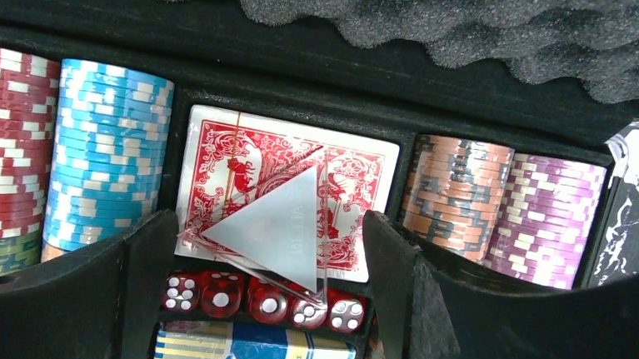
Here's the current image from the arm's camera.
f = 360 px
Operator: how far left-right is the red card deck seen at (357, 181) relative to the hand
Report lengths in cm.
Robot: right: 3.9
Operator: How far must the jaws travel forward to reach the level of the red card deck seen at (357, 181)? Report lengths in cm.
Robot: 1.7
